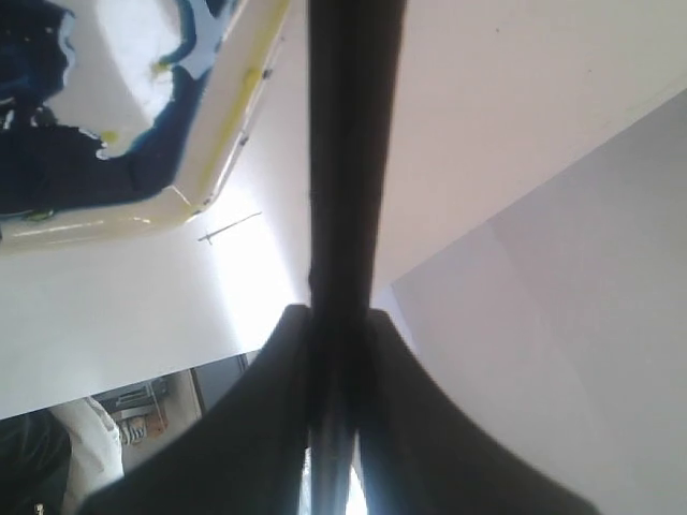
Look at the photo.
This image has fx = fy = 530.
Q1. Which one's further back, the tray at 231,118 or pixel 677,443?
A1. pixel 677,443

Q2. camera to pixel 593,131 distance pls
Answer in cm. No need to be exact.
A2. 37 cm

Q3. distance camera pixel 584,19
Answer in cm. No need to be exact.
A3. 22 cm

